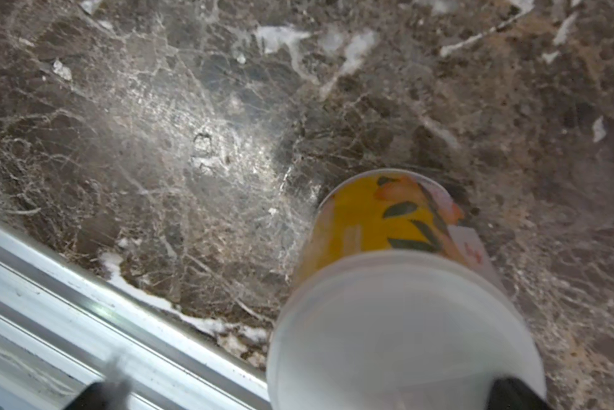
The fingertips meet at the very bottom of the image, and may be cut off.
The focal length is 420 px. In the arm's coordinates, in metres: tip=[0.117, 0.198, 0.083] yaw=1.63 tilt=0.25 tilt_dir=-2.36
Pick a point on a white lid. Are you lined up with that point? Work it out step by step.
White lid: pixel (398, 376)
Going straight down, the gripper lands at: (307, 384)
Offset right in the picture: about 0.021 m
Offset up in the picture: about 0.004 m
Picture right, in the arm's axes = (cos(yaw), sin(yaw)) = (cos(1.63), sin(1.63)) = (-0.059, 0.998)
Picture up, in the arm's axes = (-sin(yaw), cos(yaw)) = (-0.998, -0.059)
Move = offset right * picture right + offset up * picture up = 0.021 * (-0.059, 0.998) + 0.004 * (-0.998, -0.059) = (-0.005, 0.021) m
Goal = tip + move = (0.117, 0.198) + (-0.005, 0.021) = (0.112, 0.219) m
Distance to move = sqrt((-0.005)^2 + 0.021^2) = 0.022 m
Lined up (within 0.02 m)? 0.022 >= 0.02, so no
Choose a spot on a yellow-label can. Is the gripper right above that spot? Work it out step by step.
Yellow-label can: pixel (391, 221)
Going straight down, the gripper lands at: (307, 384)
Offset right in the picture: about 0.019 m
Offset up in the picture: about 0.031 m
Picture right, in the arm's axes = (cos(yaw), sin(yaw)) = (cos(1.63), sin(1.63)) = (-0.059, 0.998)
Picture up, in the arm's axes = (-sin(yaw), cos(yaw)) = (-0.998, -0.059)
Move = offset right * picture right + offset up * picture up = 0.019 * (-0.059, 0.998) + 0.031 * (-0.998, -0.059) = (-0.032, 0.017) m
Goal = tip + move = (0.117, 0.198) + (-0.032, 0.017) = (0.085, 0.215) m
Distance to move = sqrt((-0.032)^2 + 0.017^2) = 0.036 m
Lined up (within 0.02 m)? 0.036 >= 0.02, so no
